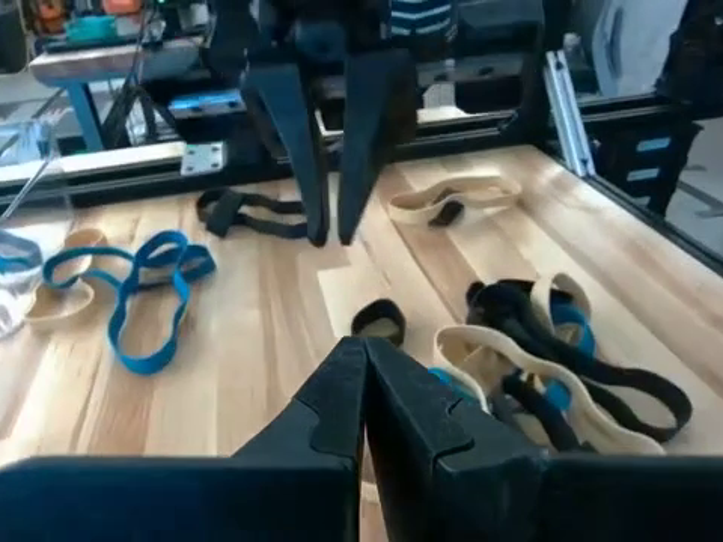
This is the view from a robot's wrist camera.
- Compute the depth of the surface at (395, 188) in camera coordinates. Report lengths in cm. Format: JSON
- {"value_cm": 56.2}
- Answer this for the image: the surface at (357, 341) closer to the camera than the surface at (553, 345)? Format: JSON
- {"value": true}
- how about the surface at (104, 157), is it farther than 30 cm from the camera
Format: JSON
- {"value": true}
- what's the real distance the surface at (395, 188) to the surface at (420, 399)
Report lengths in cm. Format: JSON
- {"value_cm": 50.2}
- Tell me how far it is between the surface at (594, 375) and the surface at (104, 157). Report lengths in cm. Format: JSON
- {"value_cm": 65.9}
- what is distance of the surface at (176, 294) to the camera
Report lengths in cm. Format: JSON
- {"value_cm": 41.3}
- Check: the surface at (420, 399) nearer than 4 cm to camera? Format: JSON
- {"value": false}
